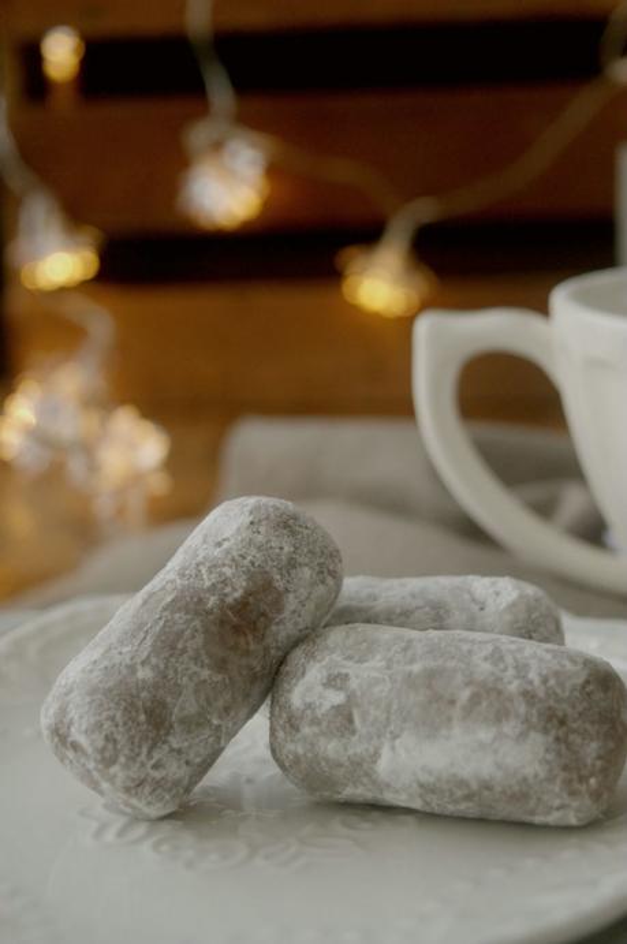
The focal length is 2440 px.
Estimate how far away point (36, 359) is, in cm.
91.4
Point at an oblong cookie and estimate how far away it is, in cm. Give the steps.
Location: (191, 656)
Edges: (82, 782), (306, 517)
Size in pixels = √((306 − 82)² + (782 − 517)²) = 347 px
True size ≈ 6.2 cm
Distance from the camera = focal length × true size / size in pixels = 2440 × 6.2 / 347 = 43.6 cm
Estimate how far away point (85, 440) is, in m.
0.762
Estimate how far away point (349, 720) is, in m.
0.431
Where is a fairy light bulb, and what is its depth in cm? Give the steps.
Location: (223, 179)
Edges: (220, 228), (227, 130)
Size in pixels = √((227 − 220)² + (228 − 130)²) = 98 px
True size ≈ 3.6 cm
Distance from the camera = focal length × true size / size in pixels = 2440 × 3.6 / 98 = 89.6 cm
